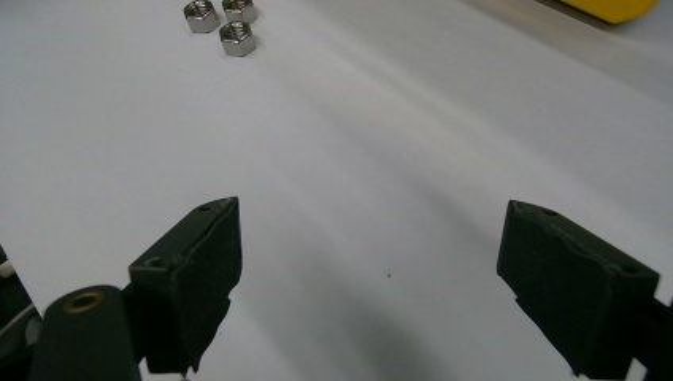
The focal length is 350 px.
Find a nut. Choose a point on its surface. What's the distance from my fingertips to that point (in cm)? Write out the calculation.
Where the fingertips would meet: at (363, 210), depth ≈ 11.2 cm
Nut: at (237, 37), depth ≈ 22.8 cm
Forward = object depth - fingertip depth = 22.8 - 11.2 = 11.6 cm
Right of the fingertips ≈ -7.4 cm
Down from the fingertips ≈ -10.8 cm
Straight-line distance = √(forward² + right² + down²) = √(11.6² + (-7.4)² + (-10.8)²) = 17.5 cm
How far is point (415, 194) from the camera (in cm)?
17.6
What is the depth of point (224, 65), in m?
0.23
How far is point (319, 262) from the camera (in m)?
0.16
